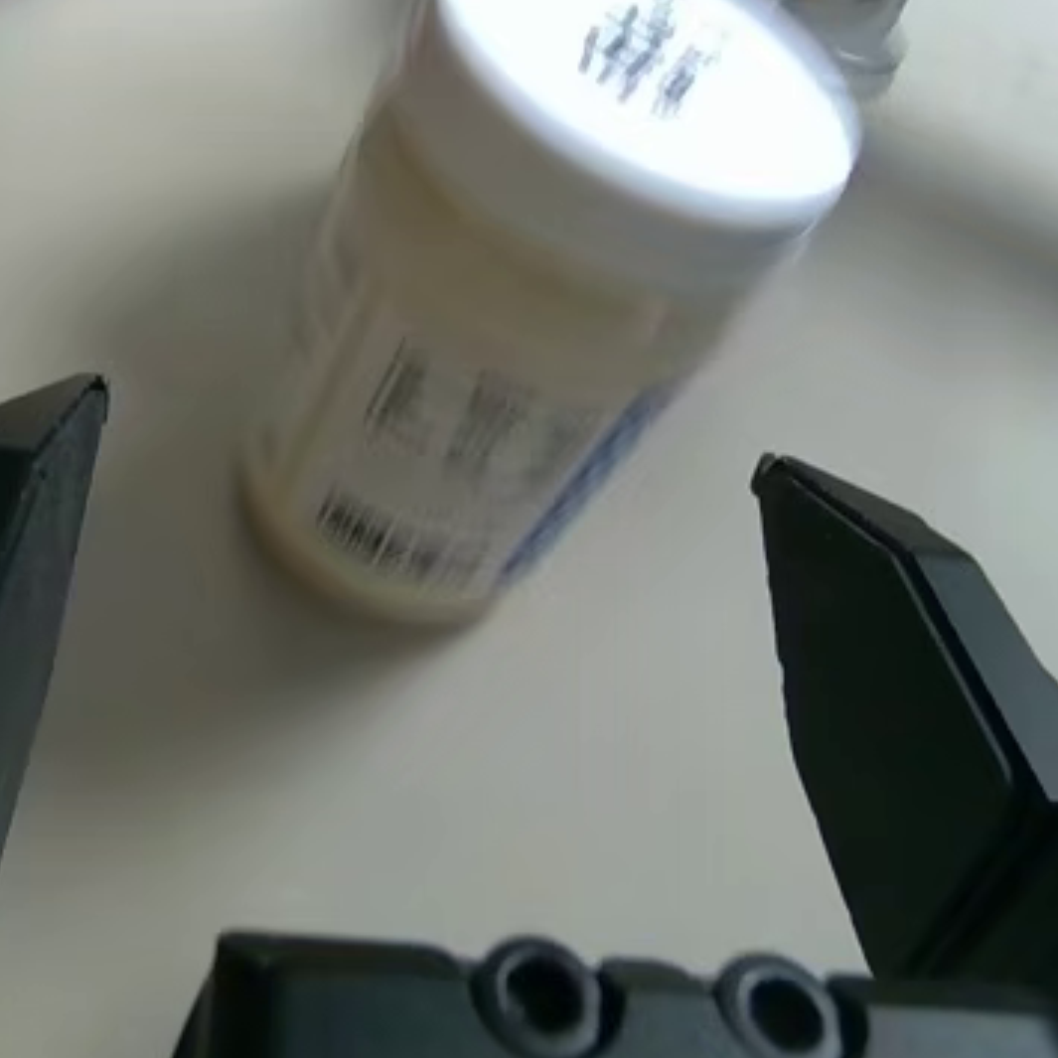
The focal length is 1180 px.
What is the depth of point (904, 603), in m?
0.086
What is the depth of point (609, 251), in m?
0.133
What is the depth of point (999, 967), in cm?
7.5
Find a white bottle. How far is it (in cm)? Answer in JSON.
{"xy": [606, 135], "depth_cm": 13.0}
